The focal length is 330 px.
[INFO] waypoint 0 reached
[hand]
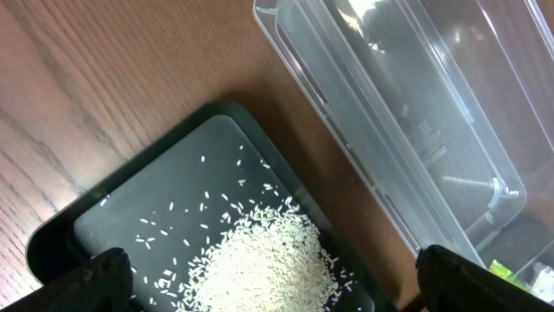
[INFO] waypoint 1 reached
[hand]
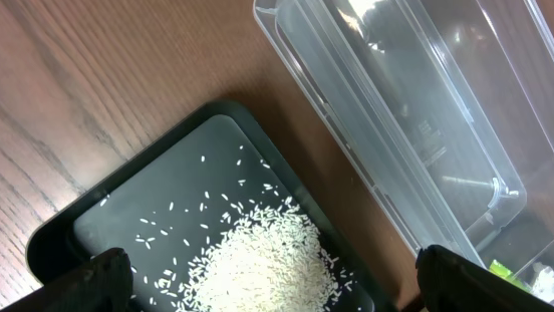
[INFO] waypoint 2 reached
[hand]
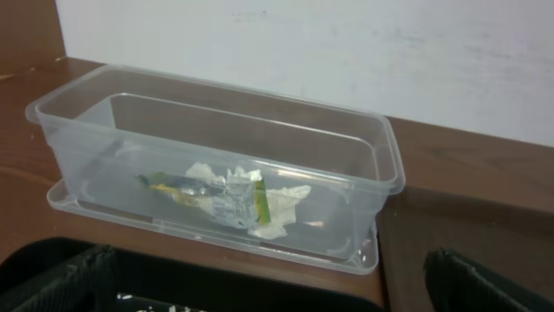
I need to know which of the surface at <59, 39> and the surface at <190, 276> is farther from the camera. The surface at <59, 39>.
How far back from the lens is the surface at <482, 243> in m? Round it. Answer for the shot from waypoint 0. ~0.34 m.
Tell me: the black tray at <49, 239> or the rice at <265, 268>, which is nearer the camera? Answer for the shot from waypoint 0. The black tray.
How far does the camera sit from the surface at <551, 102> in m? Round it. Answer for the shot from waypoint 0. ~0.36 m.
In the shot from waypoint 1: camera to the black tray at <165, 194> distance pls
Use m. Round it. ~0.27 m.
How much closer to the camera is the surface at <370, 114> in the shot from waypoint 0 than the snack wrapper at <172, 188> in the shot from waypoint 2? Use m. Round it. 0.07 m.
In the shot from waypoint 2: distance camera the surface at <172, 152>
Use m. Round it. ~0.26 m.
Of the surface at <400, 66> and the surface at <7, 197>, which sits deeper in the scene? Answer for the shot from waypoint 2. The surface at <400, 66>.
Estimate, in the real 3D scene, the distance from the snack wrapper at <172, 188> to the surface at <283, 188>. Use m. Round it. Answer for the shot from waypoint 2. ~0.10 m.
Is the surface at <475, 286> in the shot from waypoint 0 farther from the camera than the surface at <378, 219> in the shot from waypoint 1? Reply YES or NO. NO.
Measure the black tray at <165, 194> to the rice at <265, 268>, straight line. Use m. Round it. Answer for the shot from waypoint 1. ~0.11 m.
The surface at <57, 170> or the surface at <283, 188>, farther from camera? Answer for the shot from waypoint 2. The surface at <57, 170>.
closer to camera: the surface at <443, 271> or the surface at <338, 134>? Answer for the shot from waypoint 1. The surface at <443, 271>.
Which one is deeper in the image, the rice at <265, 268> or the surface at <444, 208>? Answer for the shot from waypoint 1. The rice at <265, 268>.
